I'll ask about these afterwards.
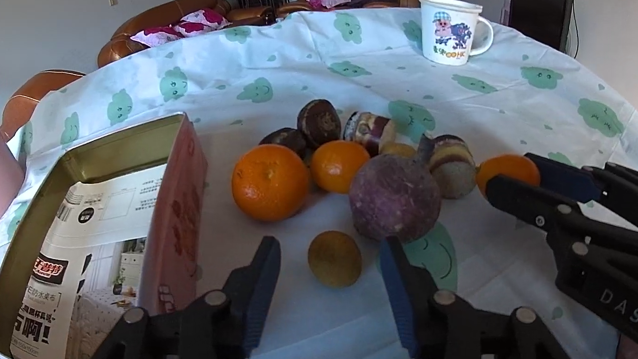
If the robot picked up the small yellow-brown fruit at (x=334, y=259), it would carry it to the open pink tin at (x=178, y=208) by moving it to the left in the frame.
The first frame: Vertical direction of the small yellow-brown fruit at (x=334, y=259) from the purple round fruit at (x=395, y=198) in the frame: down
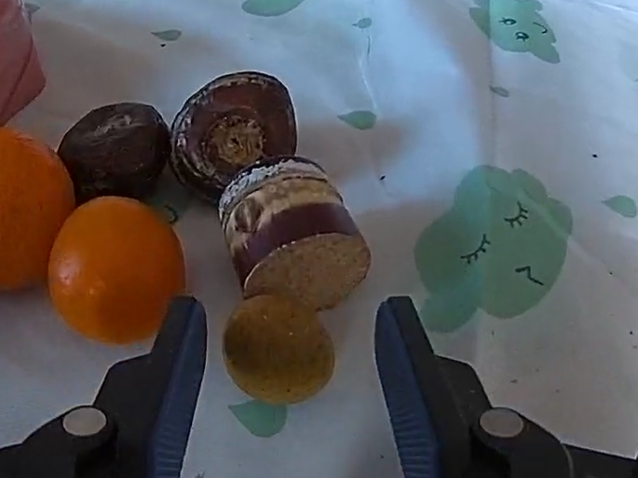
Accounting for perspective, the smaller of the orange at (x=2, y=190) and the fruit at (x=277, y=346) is the fruit.
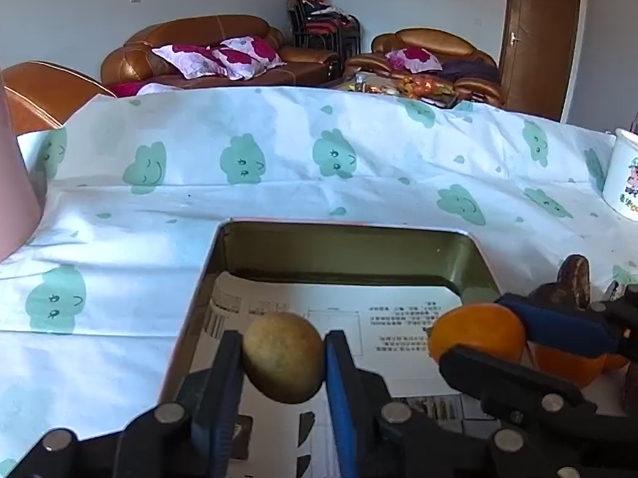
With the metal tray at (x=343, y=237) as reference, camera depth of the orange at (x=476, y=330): closer.
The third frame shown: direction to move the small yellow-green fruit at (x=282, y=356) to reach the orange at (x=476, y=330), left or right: right
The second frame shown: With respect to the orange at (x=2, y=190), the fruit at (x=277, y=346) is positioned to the right in the frame.
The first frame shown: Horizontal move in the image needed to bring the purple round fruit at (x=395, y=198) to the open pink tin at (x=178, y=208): left.
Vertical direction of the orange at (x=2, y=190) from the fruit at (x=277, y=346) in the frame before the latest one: up
